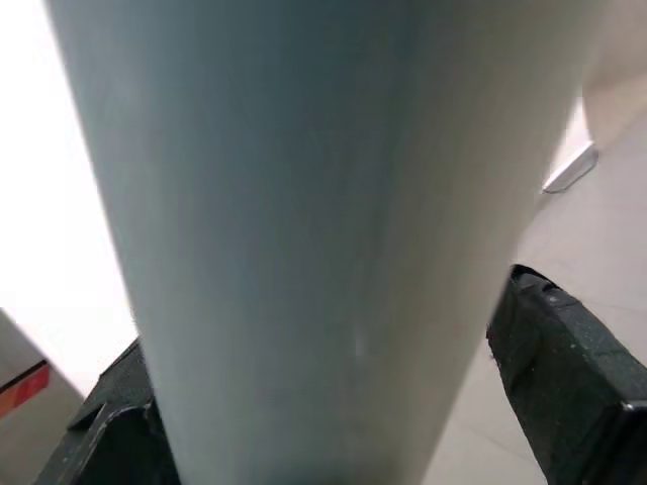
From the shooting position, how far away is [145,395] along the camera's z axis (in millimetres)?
63

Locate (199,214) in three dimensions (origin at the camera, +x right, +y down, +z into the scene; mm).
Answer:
(-15, -3, 47)

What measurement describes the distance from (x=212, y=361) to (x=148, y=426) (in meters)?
0.019

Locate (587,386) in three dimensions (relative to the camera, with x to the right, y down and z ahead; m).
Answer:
(0.041, 0.023, 0.063)

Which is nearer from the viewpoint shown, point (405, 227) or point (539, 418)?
point (405, 227)

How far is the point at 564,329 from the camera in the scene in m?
0.069

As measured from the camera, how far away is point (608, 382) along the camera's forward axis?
60 mm

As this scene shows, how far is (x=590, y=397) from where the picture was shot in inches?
2.43

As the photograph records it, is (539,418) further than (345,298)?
Yes

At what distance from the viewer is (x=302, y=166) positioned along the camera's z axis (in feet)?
0.146

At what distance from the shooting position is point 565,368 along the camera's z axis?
0.067 m

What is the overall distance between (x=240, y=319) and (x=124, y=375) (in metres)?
0.033

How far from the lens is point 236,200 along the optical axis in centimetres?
4.7

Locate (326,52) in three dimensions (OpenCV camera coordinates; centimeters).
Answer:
(0.0, -1.8, 3.9)

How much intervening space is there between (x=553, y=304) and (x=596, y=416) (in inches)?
0.82

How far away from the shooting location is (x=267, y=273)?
0.049m

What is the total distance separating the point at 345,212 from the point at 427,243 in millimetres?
12

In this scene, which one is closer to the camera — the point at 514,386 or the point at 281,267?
the point at 281,267

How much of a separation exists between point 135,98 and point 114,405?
0.153 feet

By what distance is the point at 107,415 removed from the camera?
62mm
